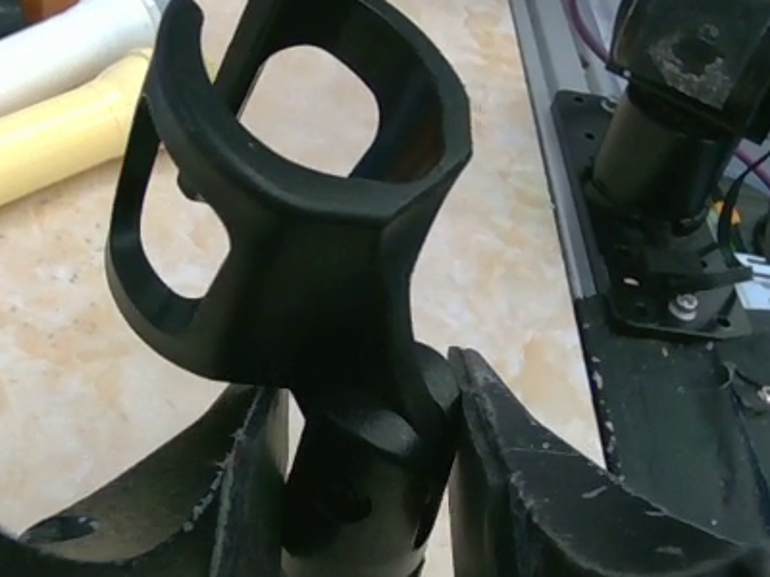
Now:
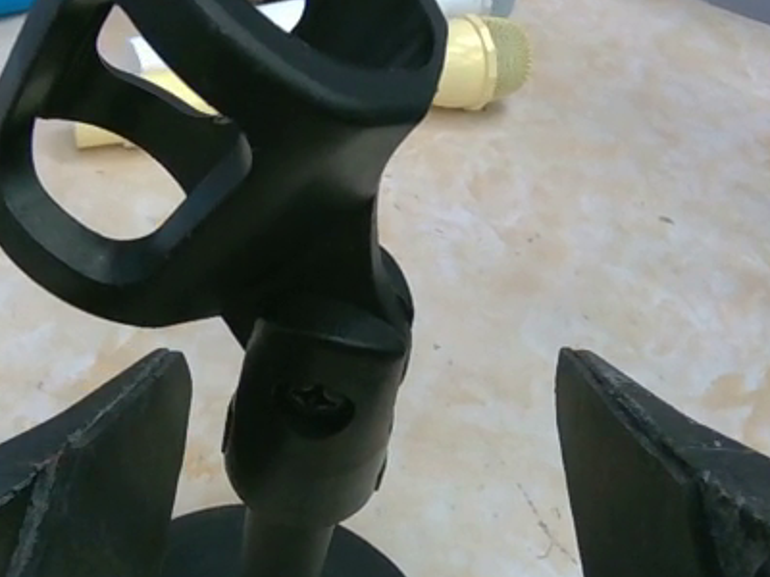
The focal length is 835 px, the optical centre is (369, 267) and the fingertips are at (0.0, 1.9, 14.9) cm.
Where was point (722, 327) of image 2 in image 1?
[474, 317]
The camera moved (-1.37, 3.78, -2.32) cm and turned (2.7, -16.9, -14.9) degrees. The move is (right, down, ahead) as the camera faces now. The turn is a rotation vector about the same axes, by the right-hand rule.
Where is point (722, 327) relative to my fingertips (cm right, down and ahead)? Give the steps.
Match in image 1: (474, 317)
Lens distortion: small
With the camera's turn undone = (474, 317) rotated by (-2.7, 16.9, 14.9) degrees = (716, 424)
Disparity in y = 424 − 327 = 97 px
Pixels from centre = 424 − 267 = 157 px
Depth = (focal length × move down − pixels from centre × move ahead) ÷ disparity = (835 × 3.78 − 157 × (-2.32)) ÷ 97 = (3156.3 − (-364.24)) ÷ 97 = 3520.54 ÷ 97 = 36.3 cm
Right of the camera ≈ 15.5 cm
Down from the camera ≈ 2.7 cm
Offset = (right, down, depth) − fingertips = (15.5, 2.7, 36.3) − (0.0, 1.9, 14.9) = (15.5, 0.8, 21.4) cm
Between the fingers? no
